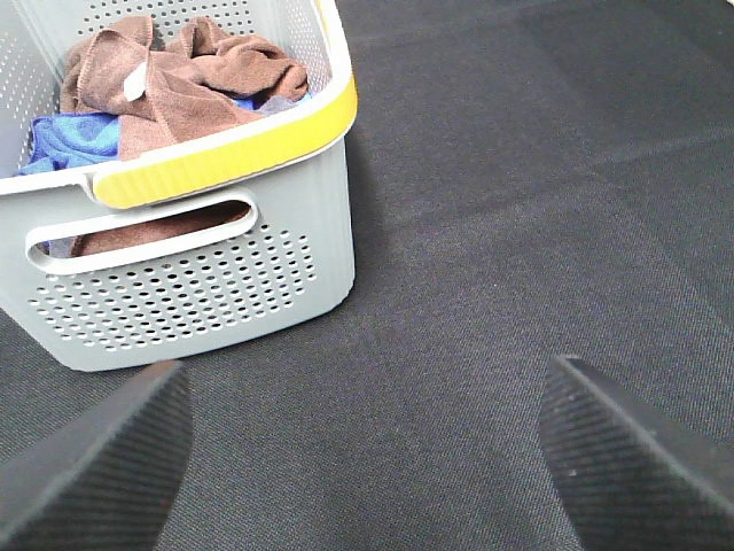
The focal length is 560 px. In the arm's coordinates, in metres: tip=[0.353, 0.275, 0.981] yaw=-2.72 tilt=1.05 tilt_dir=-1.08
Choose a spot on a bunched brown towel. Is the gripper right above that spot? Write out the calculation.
Bunched brown towel: pixel (185, 96)
Spot straight below the gripper: below the picture
Error right in the picture: about -0.147 m
Error up in the picture: about 0.306 m
Picture right, in the arm's axes = (cos(yaw), sin(yaw)) = (cos(-2.72), sin(-2.72)) = (-0.912, -0.409)
Picture up, in the arm's axes = (-sin(yaw), cos(yaw)) = (0.409, -0.912)
Move = error right * picture right + error up * picture up = -0.147 * (-0.912, -0.409) + 0.306 * (0.409, -0.912) = (0.259, -0.219) m
New position = tip + move = (0.353, 0.275) + (0.259, -0.219) = (0.612, 0.056) m
Length of the move = sqrt(0.259^2 + (-0.219)^2) = 0.339 m
Lined up (within 0.02 m)? 0.339 >= 0.02, so no
